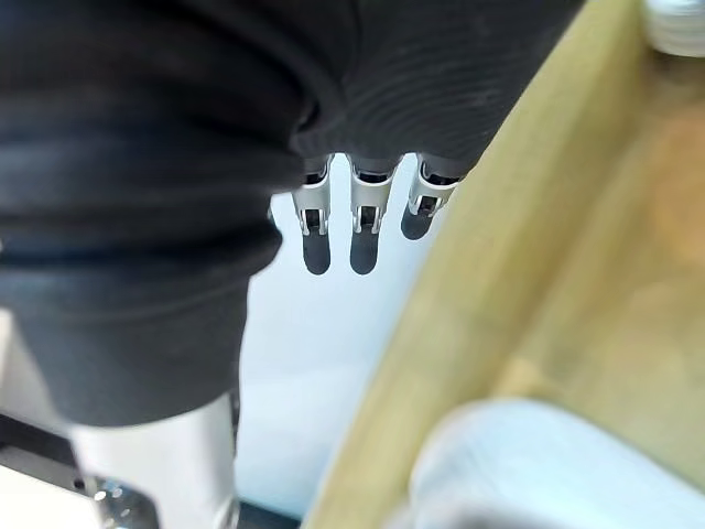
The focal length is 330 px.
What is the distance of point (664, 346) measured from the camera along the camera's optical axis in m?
0.134

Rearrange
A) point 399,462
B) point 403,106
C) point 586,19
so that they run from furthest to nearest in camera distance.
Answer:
point 399,462
point 586,19
point 403,106

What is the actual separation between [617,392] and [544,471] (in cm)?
4.4

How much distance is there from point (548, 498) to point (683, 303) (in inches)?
3.74

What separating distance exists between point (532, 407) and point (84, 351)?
0.569ft

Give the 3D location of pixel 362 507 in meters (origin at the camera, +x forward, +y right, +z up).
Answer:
(0.209, 0.013, -0.145)

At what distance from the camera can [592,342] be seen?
15.4 centimetres

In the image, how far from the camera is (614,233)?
0.157 metres

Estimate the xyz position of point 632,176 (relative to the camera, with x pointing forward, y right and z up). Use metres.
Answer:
(0.154, 0.136, 0.047)

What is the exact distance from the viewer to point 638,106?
153mm

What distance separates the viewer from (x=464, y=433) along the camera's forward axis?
0.169 meters

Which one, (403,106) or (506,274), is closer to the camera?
(403,106)

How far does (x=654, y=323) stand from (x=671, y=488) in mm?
63

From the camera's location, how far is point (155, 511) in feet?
0.198

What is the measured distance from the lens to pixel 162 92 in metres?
0.036

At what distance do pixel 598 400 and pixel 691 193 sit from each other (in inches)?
3.64

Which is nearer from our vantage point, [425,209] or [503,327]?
[425,209]

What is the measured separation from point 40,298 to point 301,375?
198mm

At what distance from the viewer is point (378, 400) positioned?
0.192m

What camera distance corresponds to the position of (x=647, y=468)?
117 mm

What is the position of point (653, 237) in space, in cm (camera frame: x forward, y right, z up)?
(14.2, 13.5, 1.7)

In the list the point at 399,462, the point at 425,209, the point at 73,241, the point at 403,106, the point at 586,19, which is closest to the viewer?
the point at 73,241

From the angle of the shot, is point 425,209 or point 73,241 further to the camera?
point 425,209
